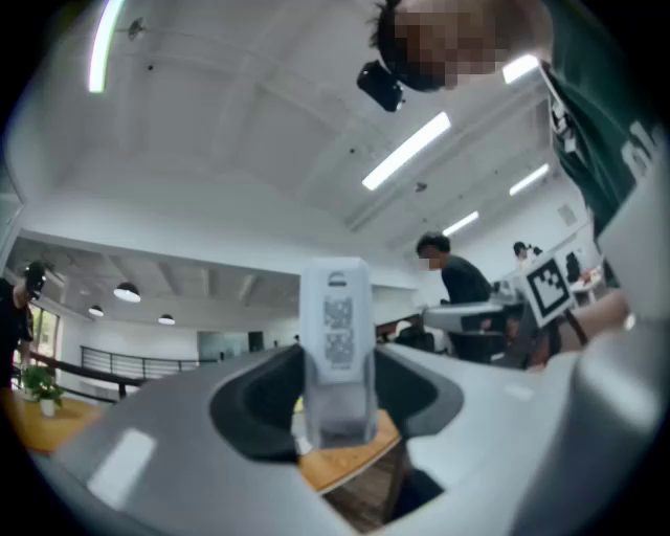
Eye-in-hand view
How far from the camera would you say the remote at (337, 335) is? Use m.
Close to 0.094 m.
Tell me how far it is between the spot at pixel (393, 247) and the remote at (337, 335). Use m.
Around 4.674 m.
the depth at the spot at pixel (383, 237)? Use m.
About 4.141 m.
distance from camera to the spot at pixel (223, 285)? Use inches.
195.1 in or so.
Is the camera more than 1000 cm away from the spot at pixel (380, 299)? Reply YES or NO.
NO.
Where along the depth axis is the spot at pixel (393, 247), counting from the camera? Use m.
About 4.425 m.
